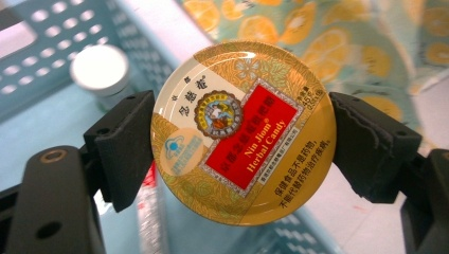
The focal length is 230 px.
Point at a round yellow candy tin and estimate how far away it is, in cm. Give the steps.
Pixel: (244, 133)
Opposite edges: (150, 133), (335, 133)
Size in the image = 335 − 150 = 185 px
Physical size ≈ 6.6 cm
Distance = focal length × physical size ÷ size in the image = 230 × 6.6 ÷ 185 = 8.2 cm
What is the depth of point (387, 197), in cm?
7.3
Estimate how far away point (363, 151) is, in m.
0.075
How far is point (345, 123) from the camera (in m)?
0.083
